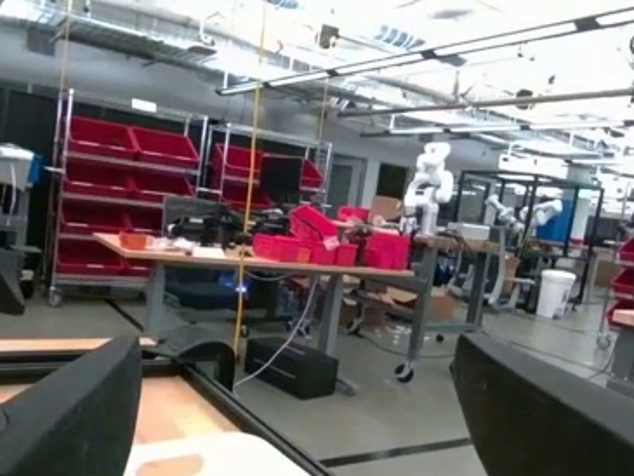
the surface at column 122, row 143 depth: 4.05 m
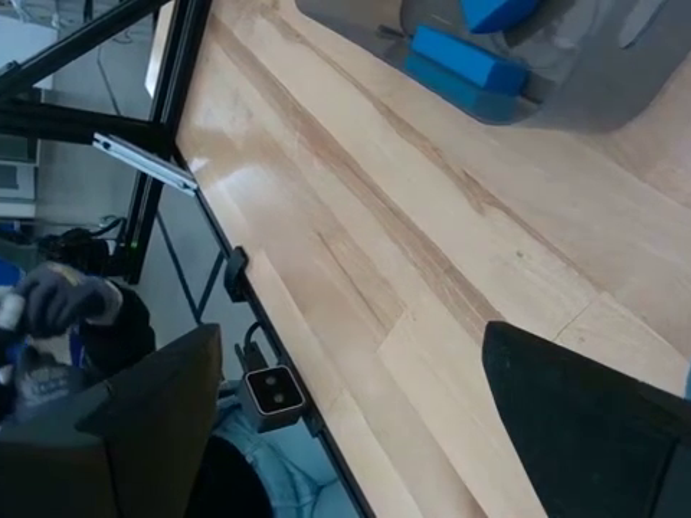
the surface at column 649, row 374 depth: 0.21 m
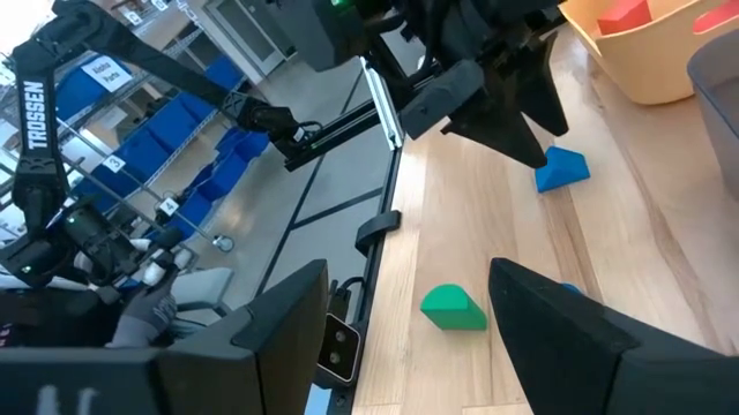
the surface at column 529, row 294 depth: 0.08 m
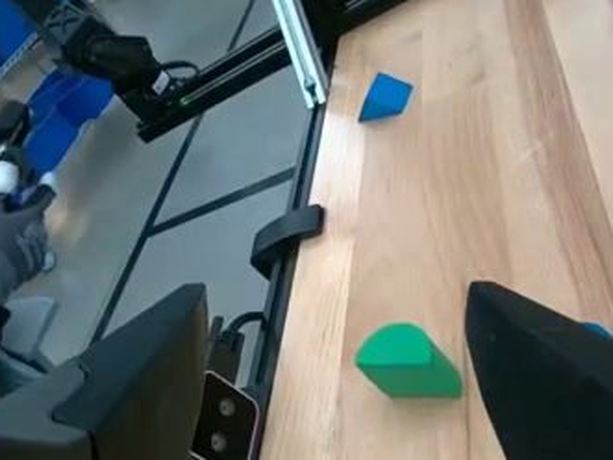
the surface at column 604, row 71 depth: 0.34 m
